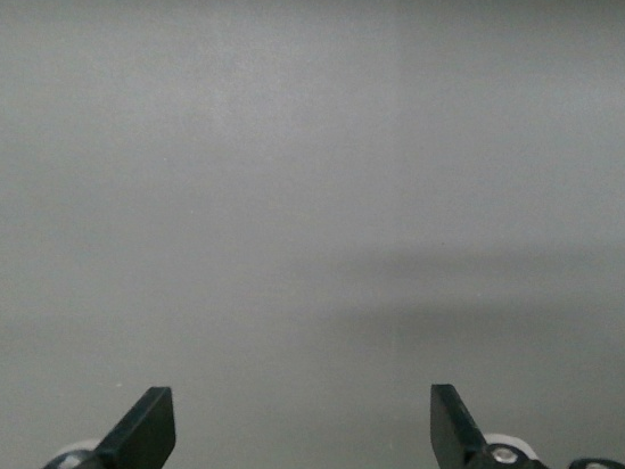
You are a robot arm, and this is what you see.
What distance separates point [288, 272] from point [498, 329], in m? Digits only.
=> 0.286
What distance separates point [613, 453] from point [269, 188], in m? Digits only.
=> 0.605
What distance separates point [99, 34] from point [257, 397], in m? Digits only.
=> 0.495
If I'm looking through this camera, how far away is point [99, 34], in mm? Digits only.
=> 528
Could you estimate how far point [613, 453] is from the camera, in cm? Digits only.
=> 59.3
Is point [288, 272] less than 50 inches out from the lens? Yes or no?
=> yes
